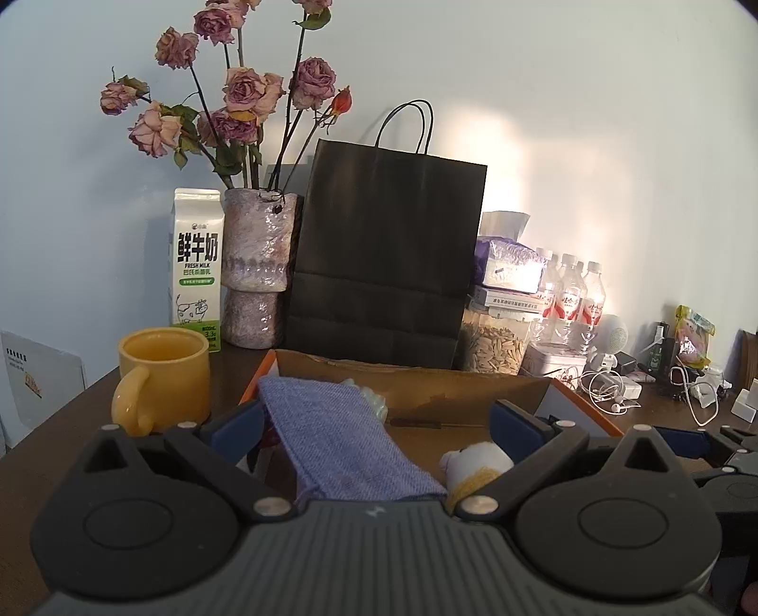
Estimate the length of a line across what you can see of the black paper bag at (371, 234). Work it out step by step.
Real span: about 25.2 cm
Edge pixels: (301, 223), (473, 251)
Span in the image = sqrt((473 - 301)^2 + (251 - 223)^2) = 174 px
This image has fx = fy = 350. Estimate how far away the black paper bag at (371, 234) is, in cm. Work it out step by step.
Depth = focal length * real span / span in the image = 350 * 25.2 / 174 = 50.7 cm
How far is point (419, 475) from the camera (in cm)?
21.8
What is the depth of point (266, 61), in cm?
50.8
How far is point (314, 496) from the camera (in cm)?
17.9
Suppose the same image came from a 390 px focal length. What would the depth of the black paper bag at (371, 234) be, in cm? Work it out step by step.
Depth = focal length * real span / span in the image = 390 * 25.2 / 174 = 56.5 cm
